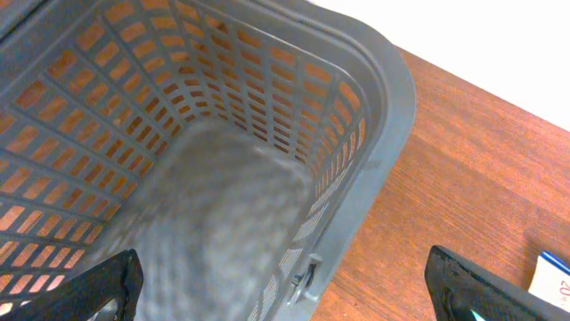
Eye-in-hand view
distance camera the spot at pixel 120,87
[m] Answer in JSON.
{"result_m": 0.320}
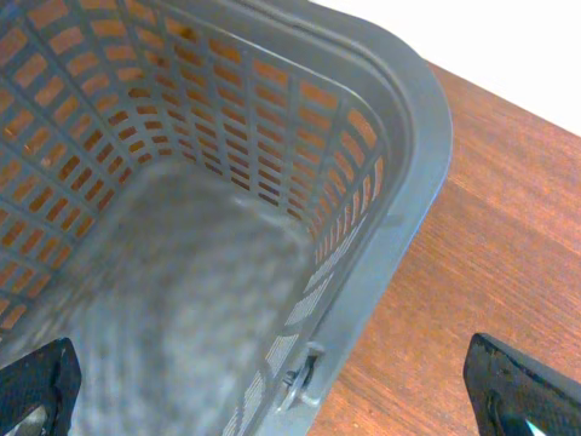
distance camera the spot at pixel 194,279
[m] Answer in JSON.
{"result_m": 0.418}
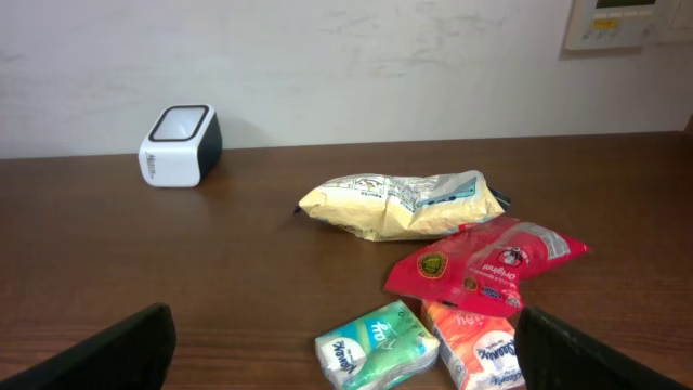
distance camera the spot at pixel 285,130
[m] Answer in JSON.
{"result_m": 0.618}
